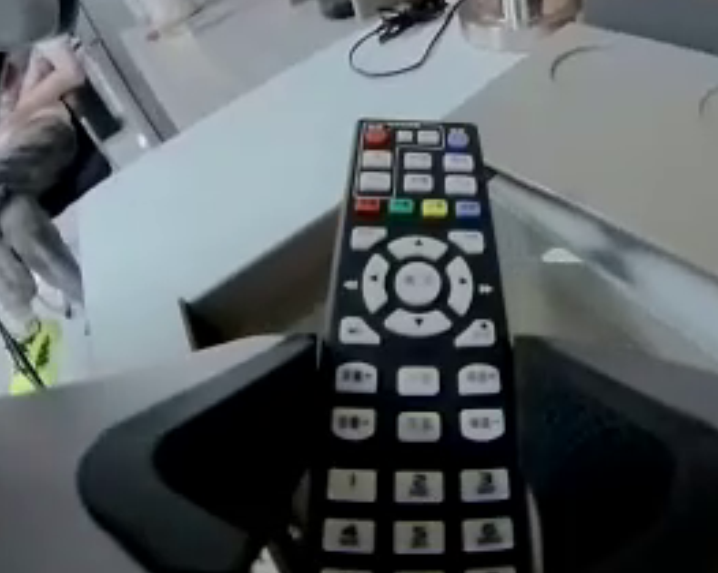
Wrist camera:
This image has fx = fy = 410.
[request] I'd like to know which is nearer the camera: the spot at (312,80) or the spot at (72,124).
[reply] the spot at (312,80)
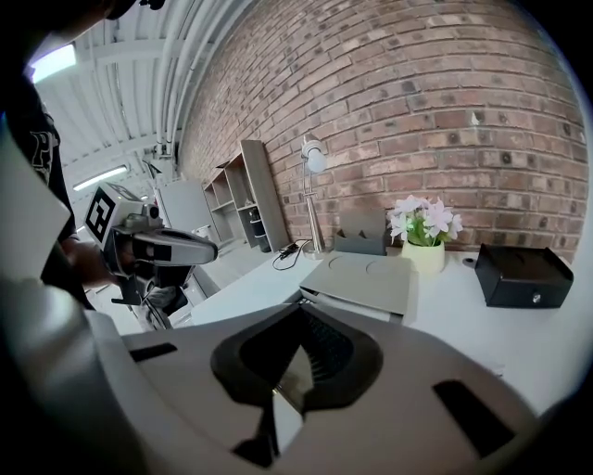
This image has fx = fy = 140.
[request] I'd like to know which is nearer the camera: the spot at (252,156) or the spot at (373,229).
[reply] the spot at (373,229)
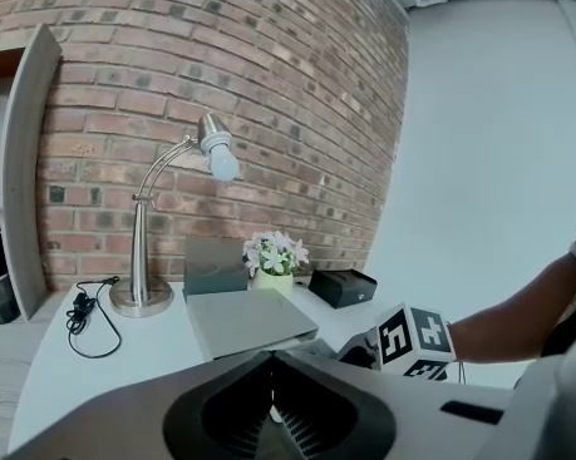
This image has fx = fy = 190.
[request] I'd like to know which is nearer the camera: the spot at (241,157) or the spot at (216,277).
[reply] the spot at (216,277)
